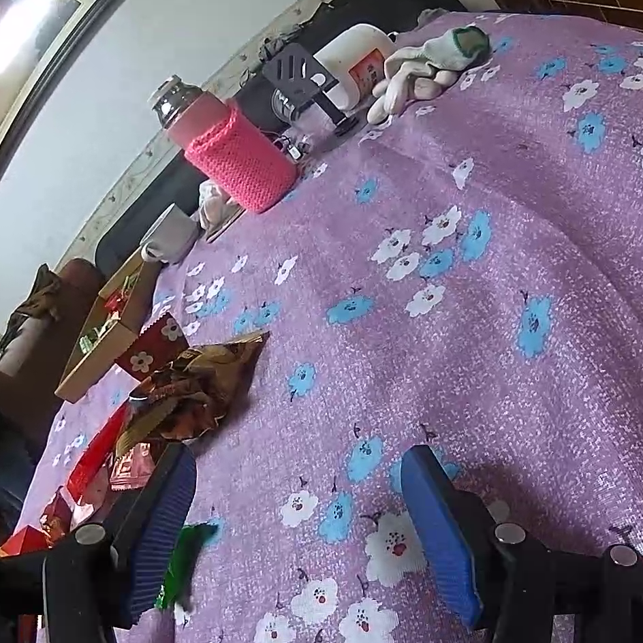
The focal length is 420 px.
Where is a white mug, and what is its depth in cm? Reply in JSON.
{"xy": [171, 235], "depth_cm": 60.0}
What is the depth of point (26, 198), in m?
1.707
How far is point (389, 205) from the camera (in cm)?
26.6
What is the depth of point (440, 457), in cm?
13.2
